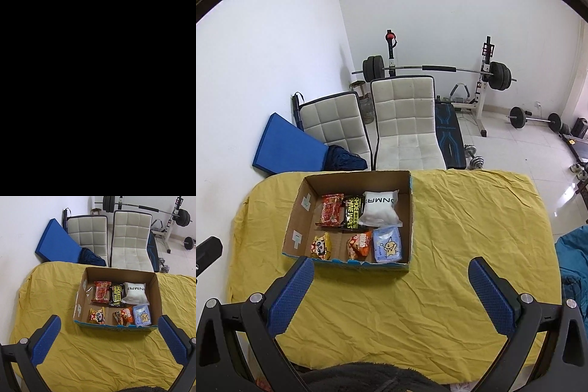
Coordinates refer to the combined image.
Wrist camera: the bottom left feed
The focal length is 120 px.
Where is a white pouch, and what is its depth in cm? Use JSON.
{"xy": [135, 293], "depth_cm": 49.9}
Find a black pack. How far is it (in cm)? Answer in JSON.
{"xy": [116, 295], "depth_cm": 53.4}
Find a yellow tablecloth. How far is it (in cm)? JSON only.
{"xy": [107, 352], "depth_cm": 39.8}
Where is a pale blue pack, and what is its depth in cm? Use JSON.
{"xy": [142, 316], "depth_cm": 46.5}
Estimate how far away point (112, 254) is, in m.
1.16
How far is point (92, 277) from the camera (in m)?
0.56
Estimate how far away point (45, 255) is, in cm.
63.9
